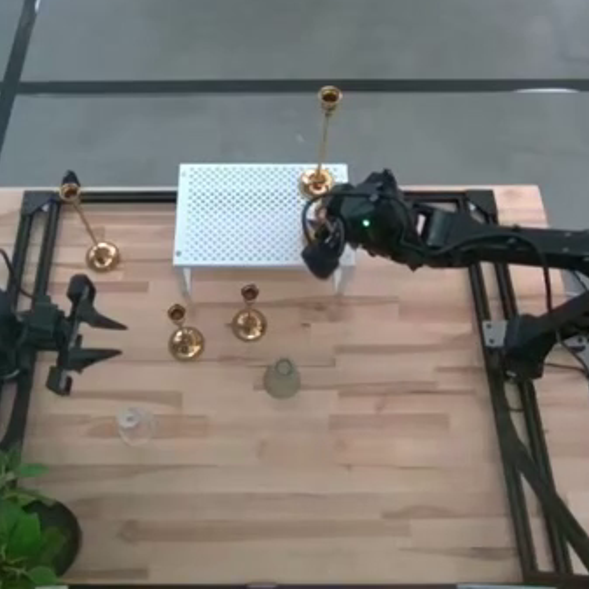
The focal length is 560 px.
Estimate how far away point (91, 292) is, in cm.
92.8
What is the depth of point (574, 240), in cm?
68.4
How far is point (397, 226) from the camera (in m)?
0.77
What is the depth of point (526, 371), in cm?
93.2
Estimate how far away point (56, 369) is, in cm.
82.3
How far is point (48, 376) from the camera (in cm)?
82.1
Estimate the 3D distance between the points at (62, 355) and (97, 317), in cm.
7.8
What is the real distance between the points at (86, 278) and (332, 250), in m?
0.39
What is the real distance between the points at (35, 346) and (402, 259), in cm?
57.0
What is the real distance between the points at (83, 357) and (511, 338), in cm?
68.9
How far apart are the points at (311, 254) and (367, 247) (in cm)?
8.5
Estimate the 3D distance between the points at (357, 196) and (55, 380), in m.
0.51
